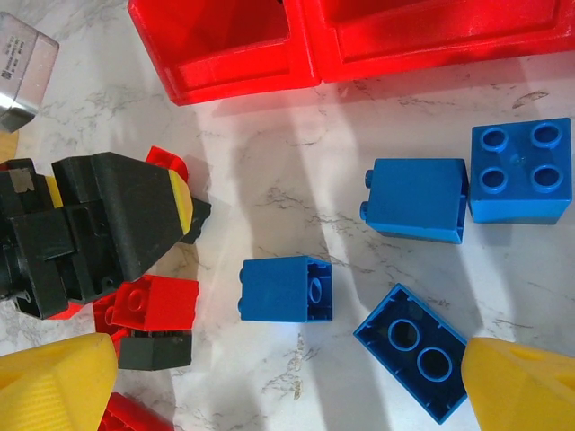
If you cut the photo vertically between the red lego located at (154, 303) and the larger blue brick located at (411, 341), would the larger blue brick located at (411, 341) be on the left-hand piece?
no

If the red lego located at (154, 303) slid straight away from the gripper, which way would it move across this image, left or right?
left

